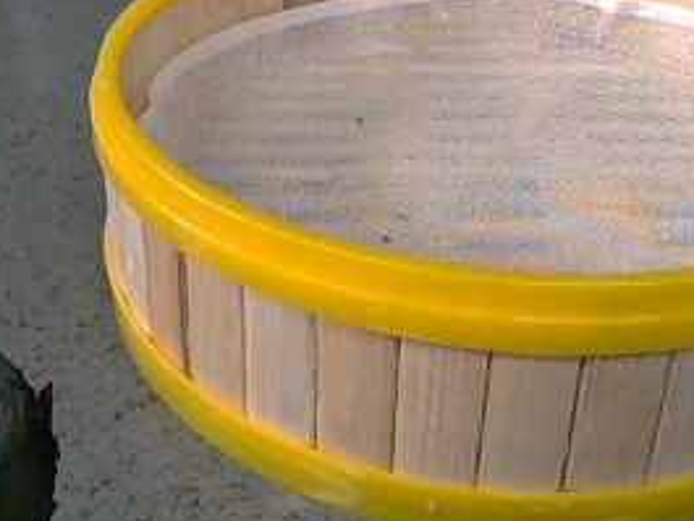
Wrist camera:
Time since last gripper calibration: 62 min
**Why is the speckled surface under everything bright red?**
It isn't red, the speckled surface is grey.

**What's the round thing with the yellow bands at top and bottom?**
A wooden steamer-style basket

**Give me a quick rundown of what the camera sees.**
A round container with wooden slat sides and yellow rims sits on a grey speckled surface, partly cut off at the right. Its inside has a pale, fine mesh-like base with a few dark specks. A dark, rough-edged object pokes in at the lower left.

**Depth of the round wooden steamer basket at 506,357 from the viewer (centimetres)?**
About 19.7 cm.

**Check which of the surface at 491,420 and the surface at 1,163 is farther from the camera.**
That would be the surface at 1,163.

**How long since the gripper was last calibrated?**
62 min

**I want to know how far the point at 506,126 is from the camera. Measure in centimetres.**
Looks like 32.1 cm.

